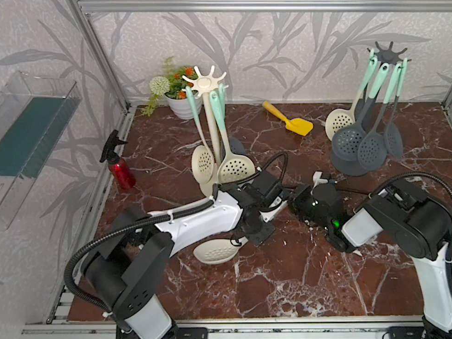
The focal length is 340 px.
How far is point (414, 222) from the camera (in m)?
0.56
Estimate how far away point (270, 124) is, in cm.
117.1
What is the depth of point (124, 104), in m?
1.24
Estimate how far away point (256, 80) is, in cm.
119.7
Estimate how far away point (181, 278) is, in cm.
84.9
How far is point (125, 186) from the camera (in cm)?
101.6
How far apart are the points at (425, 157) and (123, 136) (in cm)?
100.4
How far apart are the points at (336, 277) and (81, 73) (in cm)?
92.5
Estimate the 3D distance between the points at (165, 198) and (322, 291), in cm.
50.4
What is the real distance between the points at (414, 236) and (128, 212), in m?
0.44
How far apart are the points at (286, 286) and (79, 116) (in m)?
0.76
